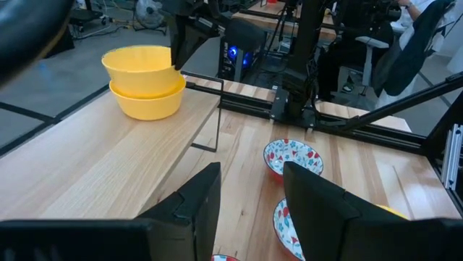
- How wide should I open the fingers to get around the yellow bowl at 143,75 in millimetres?
- Close to 102 mm.
- What's the z-distance of the yellow bowl at 143,75 from the camera in millimetres?
- It's roughly 332 mm from the lens.
